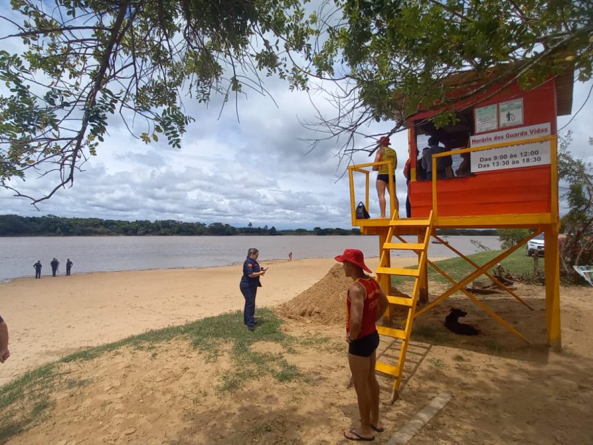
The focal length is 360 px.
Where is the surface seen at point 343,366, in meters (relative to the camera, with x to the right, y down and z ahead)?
(0.70, 2.22, 5.61)

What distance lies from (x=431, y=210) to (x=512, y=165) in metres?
1.37

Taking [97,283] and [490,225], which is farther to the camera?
[97,283]

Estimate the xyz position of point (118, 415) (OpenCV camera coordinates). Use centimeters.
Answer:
(-223, 241, 430)

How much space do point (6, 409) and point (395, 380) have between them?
547 centimetres

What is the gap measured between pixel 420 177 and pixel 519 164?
1.49 meters

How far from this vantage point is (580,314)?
8.37 meters

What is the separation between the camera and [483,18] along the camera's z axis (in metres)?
3.21

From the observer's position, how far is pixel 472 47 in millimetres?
3158

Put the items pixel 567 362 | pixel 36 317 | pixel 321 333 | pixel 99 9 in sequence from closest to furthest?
pixel 99 9, pixel 567 362, pixel 321 333, pixel 36 317

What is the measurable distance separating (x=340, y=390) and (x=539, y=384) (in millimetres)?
2647

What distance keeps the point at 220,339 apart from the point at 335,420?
3.49 m

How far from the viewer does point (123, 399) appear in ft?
15.3

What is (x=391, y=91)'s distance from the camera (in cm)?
396

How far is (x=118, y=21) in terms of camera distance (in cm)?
323

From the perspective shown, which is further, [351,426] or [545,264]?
[545,264]

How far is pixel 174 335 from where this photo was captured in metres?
7.36

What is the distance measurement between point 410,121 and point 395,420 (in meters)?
4.94

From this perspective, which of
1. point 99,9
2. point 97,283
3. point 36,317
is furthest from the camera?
point 97,283

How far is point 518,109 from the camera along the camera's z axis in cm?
617

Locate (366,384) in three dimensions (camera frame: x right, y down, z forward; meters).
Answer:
(0.68, 1.60, 3.63)

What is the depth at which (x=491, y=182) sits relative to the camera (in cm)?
628

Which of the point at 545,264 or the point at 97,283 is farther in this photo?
the point at 97,283
